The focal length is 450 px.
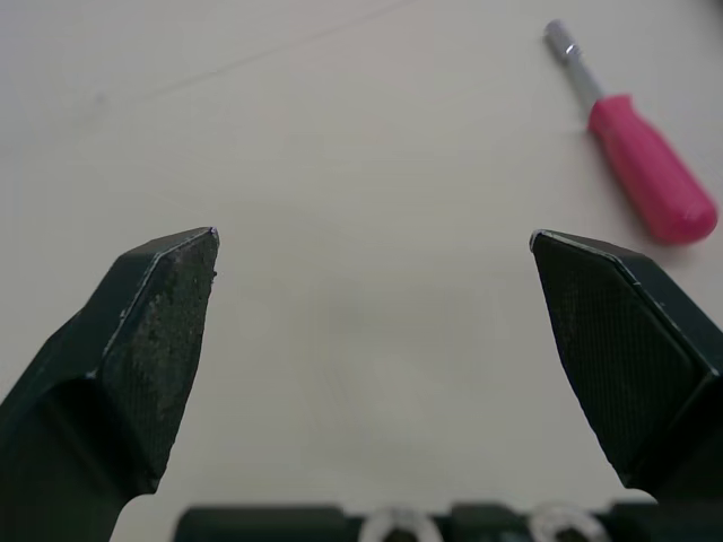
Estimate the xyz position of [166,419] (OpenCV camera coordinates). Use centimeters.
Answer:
(-3.0, 2.3, 6.9)

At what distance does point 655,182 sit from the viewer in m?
0.194

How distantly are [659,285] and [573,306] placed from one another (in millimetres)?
18

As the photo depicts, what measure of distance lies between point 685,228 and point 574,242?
5.43 inches

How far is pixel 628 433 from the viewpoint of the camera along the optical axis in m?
0.066

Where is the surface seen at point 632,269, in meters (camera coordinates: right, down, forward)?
(0.041, 0.000, 0.067)

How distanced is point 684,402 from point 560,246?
37 mm

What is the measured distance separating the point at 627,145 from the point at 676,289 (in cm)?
18.0

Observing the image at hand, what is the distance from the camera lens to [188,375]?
7.7 centimetres

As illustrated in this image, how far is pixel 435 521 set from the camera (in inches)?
2.26

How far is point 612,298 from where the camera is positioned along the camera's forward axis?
69 mm

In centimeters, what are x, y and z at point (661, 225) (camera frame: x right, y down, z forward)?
(12.8, -2.0, 18.8)

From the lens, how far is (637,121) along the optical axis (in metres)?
0.215

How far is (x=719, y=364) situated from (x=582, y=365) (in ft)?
0.082

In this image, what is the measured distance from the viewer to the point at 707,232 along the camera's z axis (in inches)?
7.16

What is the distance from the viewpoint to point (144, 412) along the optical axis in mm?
62

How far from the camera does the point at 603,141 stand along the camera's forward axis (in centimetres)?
23.5
